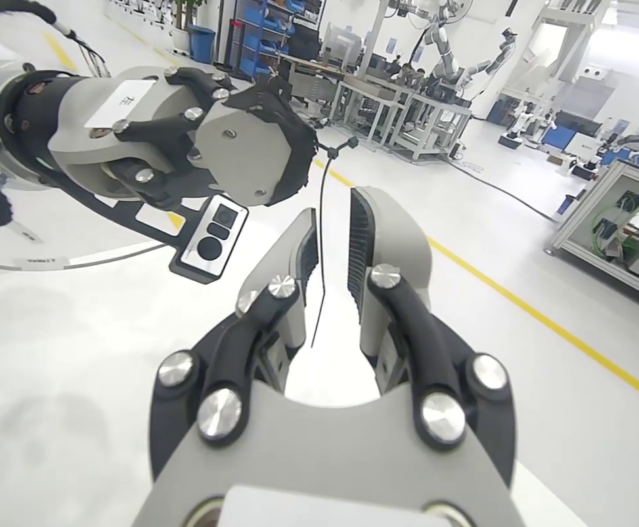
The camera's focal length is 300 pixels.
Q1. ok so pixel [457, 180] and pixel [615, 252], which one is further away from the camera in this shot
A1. Pixel [457, 180].

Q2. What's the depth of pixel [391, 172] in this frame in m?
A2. 3.10 meters.

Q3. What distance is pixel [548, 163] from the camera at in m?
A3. 5.16 meters.

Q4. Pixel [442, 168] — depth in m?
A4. 3.73 meters.

